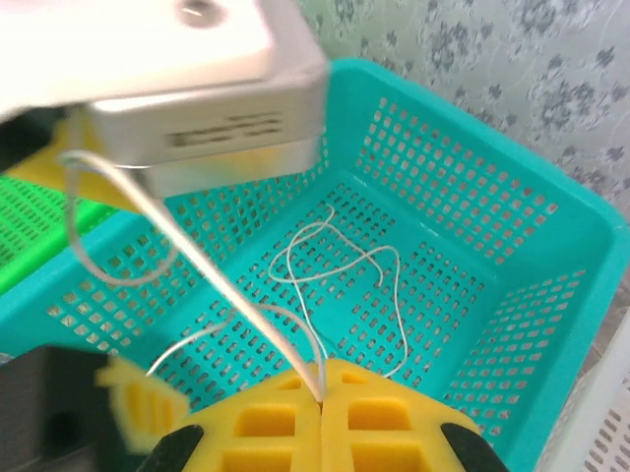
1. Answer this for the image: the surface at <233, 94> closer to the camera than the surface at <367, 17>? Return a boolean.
True
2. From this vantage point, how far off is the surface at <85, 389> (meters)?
0.071 m
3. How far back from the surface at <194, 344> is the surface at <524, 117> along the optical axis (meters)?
0.061 m
